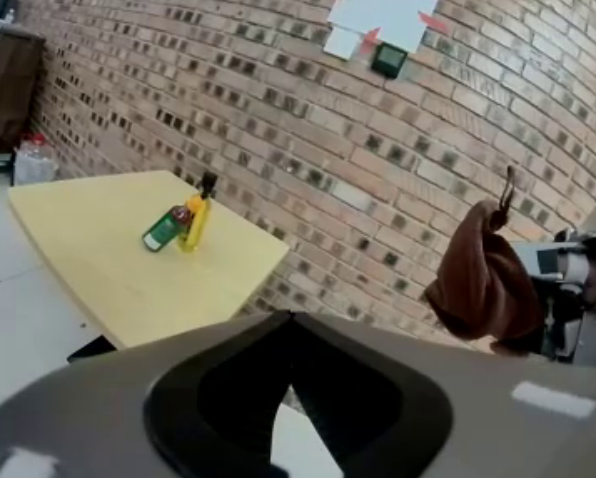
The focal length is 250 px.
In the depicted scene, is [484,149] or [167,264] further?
[484,149]

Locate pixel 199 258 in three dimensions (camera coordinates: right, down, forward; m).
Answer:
(-0.248, 0.053, 0.616)

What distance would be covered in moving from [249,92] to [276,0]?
352 millimetres

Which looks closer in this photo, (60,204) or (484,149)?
(60,204)

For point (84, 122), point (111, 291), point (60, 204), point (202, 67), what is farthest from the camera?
point (84, 122)

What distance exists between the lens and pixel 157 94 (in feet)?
2.840

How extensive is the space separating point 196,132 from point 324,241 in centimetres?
64.2

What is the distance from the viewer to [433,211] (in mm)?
738

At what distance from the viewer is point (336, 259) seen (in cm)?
88.0

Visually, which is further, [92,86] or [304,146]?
[92,86]

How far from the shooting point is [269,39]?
68.5 cm

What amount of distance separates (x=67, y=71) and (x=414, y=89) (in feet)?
6.307

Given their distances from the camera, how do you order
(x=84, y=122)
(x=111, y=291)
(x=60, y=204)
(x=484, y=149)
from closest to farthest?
1. (x=111, y=291)
2. (x=60, y=204)
3. (x=484, y=149)
4. (x=84, y=122)

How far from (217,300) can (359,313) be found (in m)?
0.574

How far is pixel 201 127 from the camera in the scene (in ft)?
2.821

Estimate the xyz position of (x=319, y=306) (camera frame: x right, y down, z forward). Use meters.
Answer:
(0.082, 0.258, 0.961)

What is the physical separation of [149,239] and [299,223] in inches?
19.45

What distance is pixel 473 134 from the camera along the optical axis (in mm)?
628

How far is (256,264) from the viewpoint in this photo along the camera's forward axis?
71.3 centimetres

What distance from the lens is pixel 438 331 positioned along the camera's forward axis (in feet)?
2.842

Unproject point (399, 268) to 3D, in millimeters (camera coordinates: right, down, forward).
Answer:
(342, 104, 829)

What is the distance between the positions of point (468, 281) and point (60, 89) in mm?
2102

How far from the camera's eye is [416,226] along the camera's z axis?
0.768m
